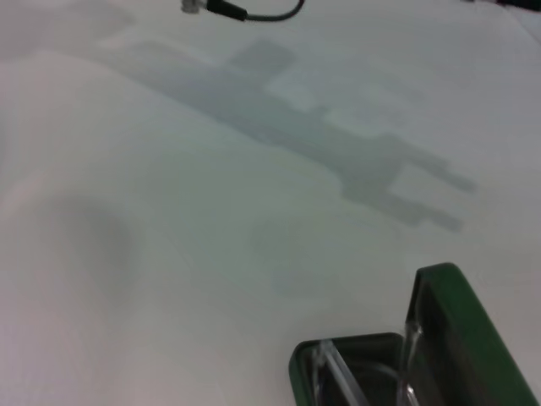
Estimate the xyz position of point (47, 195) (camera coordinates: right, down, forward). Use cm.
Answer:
(-14.0, -0.6, 31.6)

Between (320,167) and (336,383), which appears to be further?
(320,167)

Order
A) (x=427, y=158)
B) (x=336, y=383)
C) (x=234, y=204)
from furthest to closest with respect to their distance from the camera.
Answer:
(x=427, y=158)
(x=234, y=204)
(x=336, y=383)

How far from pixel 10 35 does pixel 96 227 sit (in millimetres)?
212

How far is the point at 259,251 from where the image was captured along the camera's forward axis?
1.049 feet

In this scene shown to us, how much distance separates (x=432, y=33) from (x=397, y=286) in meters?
0.355

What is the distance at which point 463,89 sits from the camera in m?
0.497

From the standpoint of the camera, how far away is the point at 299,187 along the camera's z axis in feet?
1.193

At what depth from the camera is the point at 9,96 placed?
36.6 cm

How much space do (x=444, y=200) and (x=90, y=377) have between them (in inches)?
10.50

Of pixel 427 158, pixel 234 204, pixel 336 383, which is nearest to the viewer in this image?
pixel 336 383

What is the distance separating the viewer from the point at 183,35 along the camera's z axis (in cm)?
46.4

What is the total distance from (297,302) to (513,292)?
0.145 m

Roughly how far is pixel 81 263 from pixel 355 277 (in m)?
0.163

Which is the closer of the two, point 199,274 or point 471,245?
point 199,274

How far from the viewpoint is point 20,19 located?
431 mm

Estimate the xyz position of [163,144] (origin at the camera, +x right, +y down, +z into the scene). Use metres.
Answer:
(-0.080, -0.043, 0.366)

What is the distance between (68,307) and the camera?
271mm

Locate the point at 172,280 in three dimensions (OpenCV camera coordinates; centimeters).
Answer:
(-5.9, 4.3, 29.4)

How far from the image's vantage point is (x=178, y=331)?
10.82 inches

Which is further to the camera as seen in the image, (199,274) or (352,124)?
(352,124)

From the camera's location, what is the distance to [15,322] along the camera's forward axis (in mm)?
260

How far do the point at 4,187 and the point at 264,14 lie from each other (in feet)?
1.031
